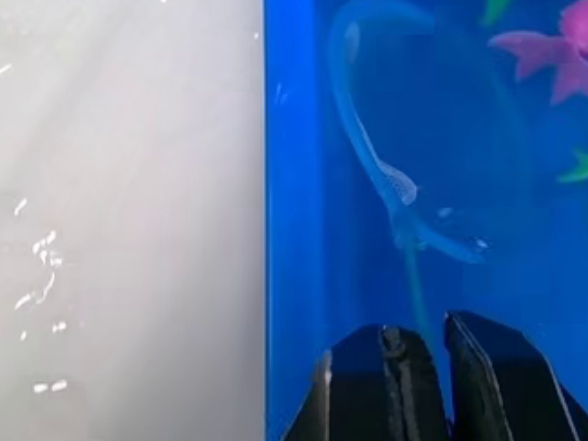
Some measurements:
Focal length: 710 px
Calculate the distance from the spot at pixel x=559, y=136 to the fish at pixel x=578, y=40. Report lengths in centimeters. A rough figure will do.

3 cm.

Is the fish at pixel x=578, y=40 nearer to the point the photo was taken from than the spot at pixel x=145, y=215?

Yes.

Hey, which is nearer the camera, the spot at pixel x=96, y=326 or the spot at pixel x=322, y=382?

The spot at pixel x=322, y=382.

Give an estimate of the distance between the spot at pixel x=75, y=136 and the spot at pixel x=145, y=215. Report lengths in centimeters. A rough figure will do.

4 cm.

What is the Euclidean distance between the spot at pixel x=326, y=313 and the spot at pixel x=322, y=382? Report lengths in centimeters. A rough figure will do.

5 cm.

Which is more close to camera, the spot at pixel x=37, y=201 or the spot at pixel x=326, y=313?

The spot at pixel x=326, y=313.

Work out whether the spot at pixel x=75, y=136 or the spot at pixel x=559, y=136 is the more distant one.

The spot at pixel x=75, y=136.

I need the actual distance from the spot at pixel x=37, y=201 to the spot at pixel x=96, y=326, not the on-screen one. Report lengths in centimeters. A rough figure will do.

5 cm.

